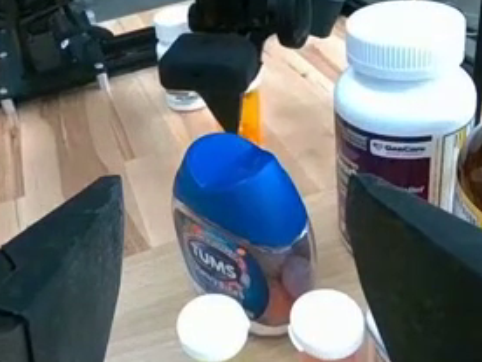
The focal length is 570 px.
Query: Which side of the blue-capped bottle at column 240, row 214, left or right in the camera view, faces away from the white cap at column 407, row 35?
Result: Left.
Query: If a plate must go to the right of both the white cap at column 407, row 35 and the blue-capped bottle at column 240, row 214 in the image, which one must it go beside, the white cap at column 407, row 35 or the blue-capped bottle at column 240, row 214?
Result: The white cap.
